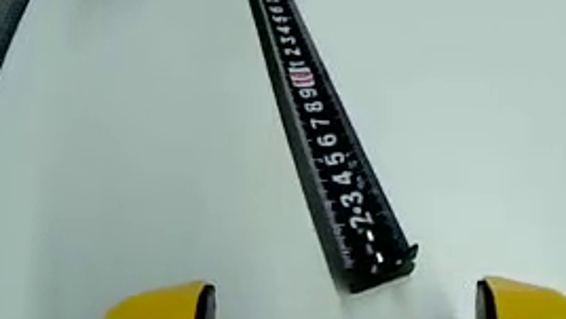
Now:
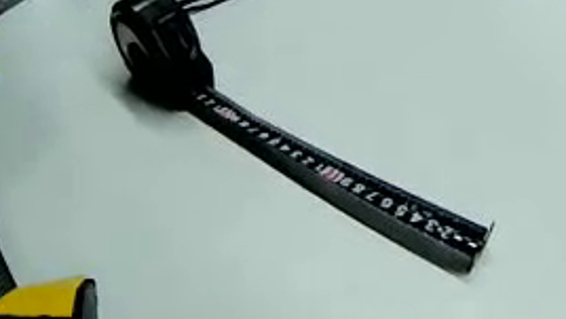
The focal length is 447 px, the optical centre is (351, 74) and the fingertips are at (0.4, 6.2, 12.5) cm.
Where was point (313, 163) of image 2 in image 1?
[295, 57]
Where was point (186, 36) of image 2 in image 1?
out of view
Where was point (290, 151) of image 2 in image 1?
[286, 34]
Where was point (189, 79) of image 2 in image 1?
out of view
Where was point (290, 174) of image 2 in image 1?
[267, 57]
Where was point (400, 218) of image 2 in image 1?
[323, 168]
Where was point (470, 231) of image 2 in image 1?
[389, 240]
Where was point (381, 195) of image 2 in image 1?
[329, 127]
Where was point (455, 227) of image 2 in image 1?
[376, 220]
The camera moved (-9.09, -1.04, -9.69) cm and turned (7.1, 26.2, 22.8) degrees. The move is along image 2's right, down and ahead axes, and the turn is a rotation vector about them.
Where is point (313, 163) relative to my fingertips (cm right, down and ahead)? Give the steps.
Same point in image 1: (295, 57)
Lens distortion: small
Without the rotation = (295, 57) rotated by (-7.1, -26.2, -22.8) degrees = (71, 188)
Shift in x = 71 - 313 = -242 px
Pixels from centre = 71 - 351 = -280 px
Depth = (focal length * move right - pixels from centre * move ahead) / shift = (447 * (-9.09) - (-280) * (-9.69)) / (-242) = (-4063.23 - 2713.2) / (-242) = -6776.43 / (-242) = 28.0 cm
Right of the camera = (x - centre x) * depth / focal length = (313 - 351) * 28.0 / 447 = -2.4 cm
Down from the camera = (y - centre y) * depth / focal length = (163 - 74) * 28.0 / 447 = 5.6 cm
From the fingertips = (right, down, depth) - fingertips = (-2.4, 5.6, 28.0) - (0.4, 6.2, 12.5) = (-2.8, -0.6, 15.5) cm
Between the fingers? no
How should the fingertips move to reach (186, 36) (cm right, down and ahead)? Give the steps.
Same point in image 1: out of view, so can't triangulate
Estimated depth ~ 32.1 cm
Right of the camera ~ -12.4 cm
Down from the camera ~ -2.9 cm
From the fingertips = (right, down, depth) - fingertips = (-12.4, -2.9, 32.1) - (0.4, 6.2, 12.5) = (-12.8, -9.1, 19.6) cm
Between the fingers? no
